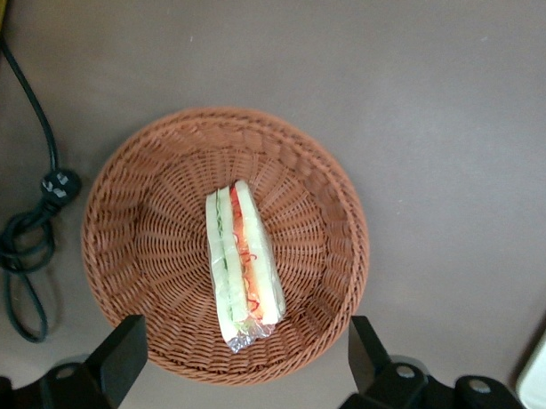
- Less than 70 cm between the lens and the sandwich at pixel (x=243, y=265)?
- Yes
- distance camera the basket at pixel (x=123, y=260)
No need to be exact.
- 38 cm
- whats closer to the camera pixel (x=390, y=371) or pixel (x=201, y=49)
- Pixel (x=390, y=371)
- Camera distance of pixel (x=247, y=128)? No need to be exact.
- 32 cm
